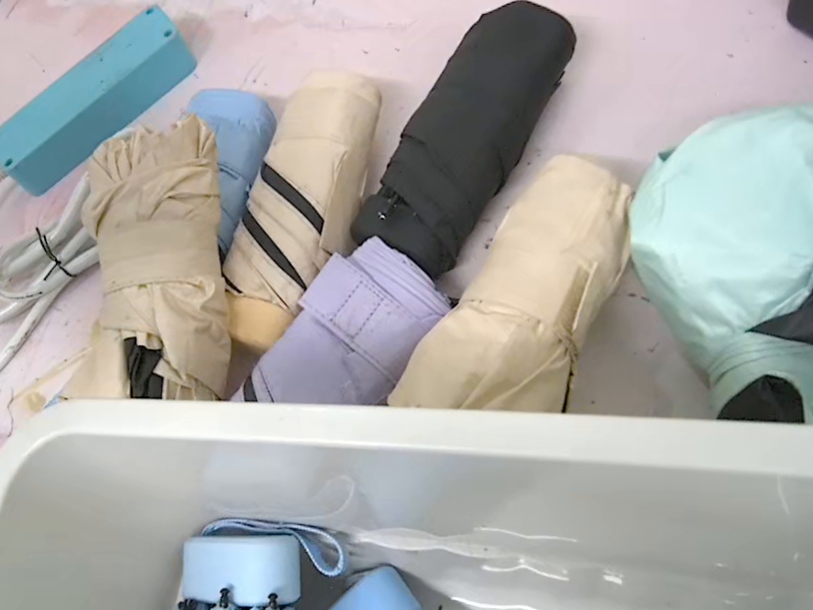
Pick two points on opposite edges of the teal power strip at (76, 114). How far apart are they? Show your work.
True span ≈ 15.8 cm
Edge pixels: (5, 173), (178, 32)
Apparent span = √((178 − 5)² + (173 − 32)²) = 223 px
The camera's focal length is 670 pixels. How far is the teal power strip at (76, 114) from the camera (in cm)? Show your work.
Distance from the camera = focal length × true span ÷ apparent span = 670 × 15.8 ÷ 223 = 47.5 cm
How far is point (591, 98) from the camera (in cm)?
39.2
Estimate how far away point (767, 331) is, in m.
0.257
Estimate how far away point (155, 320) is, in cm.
32.9
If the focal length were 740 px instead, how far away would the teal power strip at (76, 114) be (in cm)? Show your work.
Distance from the camera = focal length × true span ÷ apparent span = 740 × 15.8 ÷ 223 = 52.4 cm
